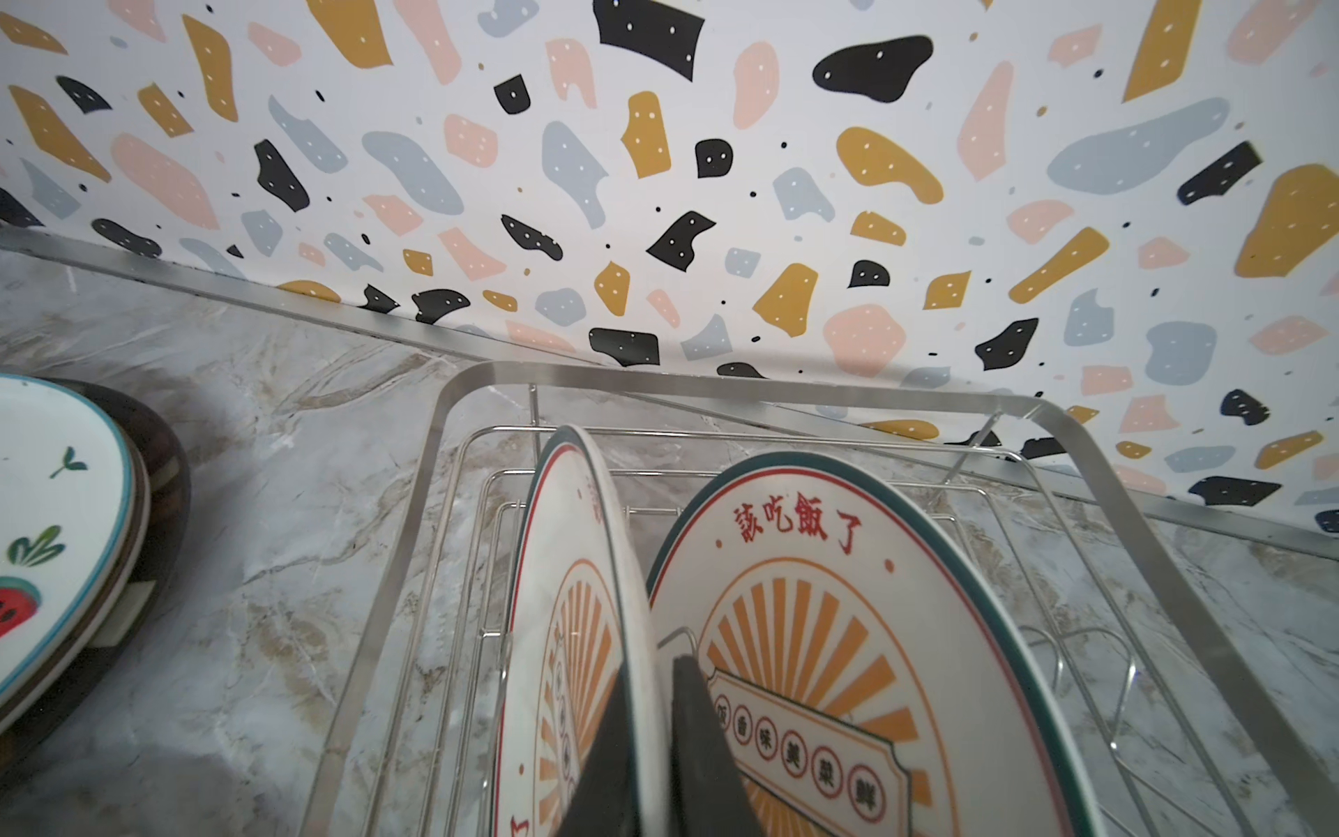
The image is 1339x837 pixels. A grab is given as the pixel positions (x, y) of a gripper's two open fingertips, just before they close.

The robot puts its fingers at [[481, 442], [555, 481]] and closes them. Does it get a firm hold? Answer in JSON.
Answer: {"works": false, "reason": "finger_hits_object"}

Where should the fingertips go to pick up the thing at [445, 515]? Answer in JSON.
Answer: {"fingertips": [[437, 462], [484, 482]]}

